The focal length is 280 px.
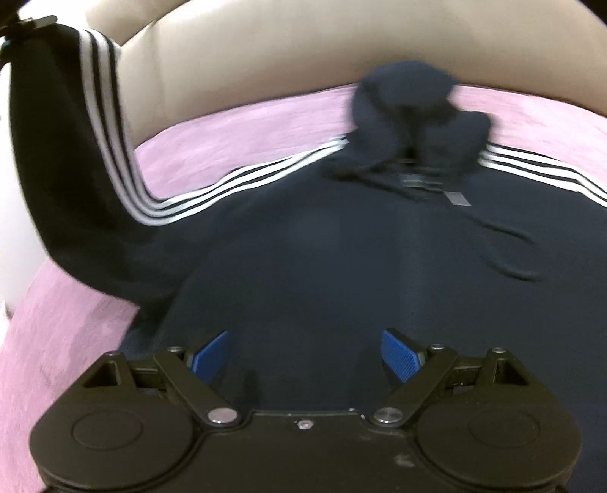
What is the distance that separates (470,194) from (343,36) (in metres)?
0.439

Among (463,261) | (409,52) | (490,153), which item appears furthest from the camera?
(409,52)

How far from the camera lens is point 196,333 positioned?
21.8 centimetres

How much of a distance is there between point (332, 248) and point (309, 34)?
1.634ft

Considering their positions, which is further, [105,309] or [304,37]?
[304,37]

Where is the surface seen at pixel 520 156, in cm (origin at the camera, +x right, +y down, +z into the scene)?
(26.6, -13.2, 26.1)

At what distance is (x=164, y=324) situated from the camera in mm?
233

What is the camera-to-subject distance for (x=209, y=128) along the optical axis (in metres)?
0.577

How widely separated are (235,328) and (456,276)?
0.178 metres

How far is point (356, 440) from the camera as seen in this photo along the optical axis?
4.8 centimetres

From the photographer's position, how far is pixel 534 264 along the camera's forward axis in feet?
0.579

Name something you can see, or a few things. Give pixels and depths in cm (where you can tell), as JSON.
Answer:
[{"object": "pink bedspread", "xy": [235, 137]}, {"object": "navy hooded jacket", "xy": [342, 266], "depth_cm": 22.9}]

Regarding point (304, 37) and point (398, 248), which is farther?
point (304, 37)

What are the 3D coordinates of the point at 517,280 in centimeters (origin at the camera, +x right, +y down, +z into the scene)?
(16.2, 1.4, 17.5)

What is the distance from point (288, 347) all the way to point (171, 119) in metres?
0.798

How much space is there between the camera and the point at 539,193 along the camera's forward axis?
217mm

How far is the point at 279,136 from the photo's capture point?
0.440 m

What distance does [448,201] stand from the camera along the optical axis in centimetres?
24.3
